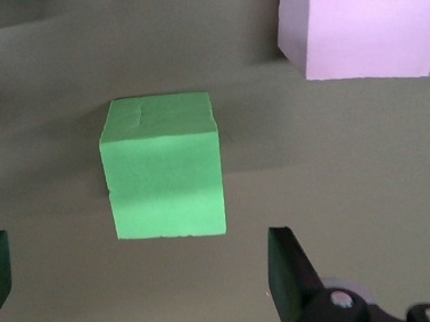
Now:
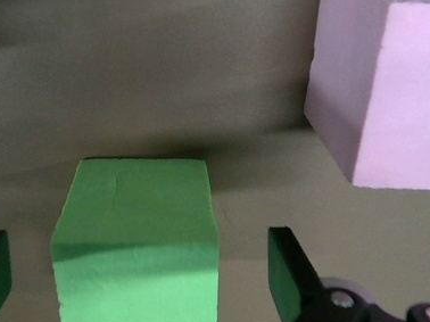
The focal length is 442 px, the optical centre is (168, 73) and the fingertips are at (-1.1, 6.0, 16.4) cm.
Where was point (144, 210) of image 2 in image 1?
[163, 122]
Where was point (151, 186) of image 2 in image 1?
[167, 109]
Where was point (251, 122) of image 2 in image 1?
[239, 57]
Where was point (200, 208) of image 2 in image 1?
[204, 117]
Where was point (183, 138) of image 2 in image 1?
[188, 75]
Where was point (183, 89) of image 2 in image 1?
[185, 37]
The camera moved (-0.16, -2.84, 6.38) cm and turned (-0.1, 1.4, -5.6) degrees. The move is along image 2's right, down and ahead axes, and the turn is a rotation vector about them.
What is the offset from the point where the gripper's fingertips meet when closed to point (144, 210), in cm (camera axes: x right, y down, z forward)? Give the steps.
Match in image 1: (163, 122)
Lens distortion: small
Corrected for the turn = (163, 122) rotated by (0.1, -1.4, 5.6) degrees = (147, 120)
Disparity in y = 120 - 210 = -90 px
Pixels from centre = 120 - 73 = 47 px
Depth = (focal length × move down - pixels from centre × move ahead) / disparity = (442 × (-2.84) - 47 × 6.38) / (-90) = (-1255.28 - 299.86) / (-90) = -1555.14 / (-90) = 17.3 cm
Right of the camera = (x - centre x) × depth / focal length = (144 - 168) × 17.3 / 442 = -0.9 cm
Down from the camera = (y - centre y) × depth / focal length = (210 - 73) × 17.3 / 442 = 5.4 cm
From the fingertips = (right, down, depth) - fingertips = (-0.9, 5.4, 17.3) - (-1.1, 6.0, 16.4) = (0.2, -0.6, 0.9) cm
Would closing now pinch that exact spot? maybe
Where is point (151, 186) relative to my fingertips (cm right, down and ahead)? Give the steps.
Match in image 1: (167, 109)
Lens distortion: small
Corrected for the turn = (167, 109) rotated by (0.1, -1.4, 5.6) degrees = (153, 107)
Disparity in y = 107 - 186 = -79 px
Pixels from centre = 107 - 73 = 34 px
Depth = (focal length × move down - pixels from centre × move ahead) / disparity = (442 × (-2.84) - 34 × 6.38) / (-79) = (-1255.28 - 216.92) / (-79) = -1472.2 / (-79) = 18.6 cm
Right of the camera = (x - centre x) × depth / focal length = (151 - 168) × 18.6 / 442 = -0.7 cm
Down from the camera = (y - centre y) × depth / focal length = (186 - 73) × 18.6 / 442 = 4.8 cm
From the fingertips = (right, down, depth) - fingertips = (-0.7, 4.8, 18.6) - (-1.1, 6.0, 16.4) = (0.4, -1.2, 2.2) cm
Would closing now pinch that exact spot? no
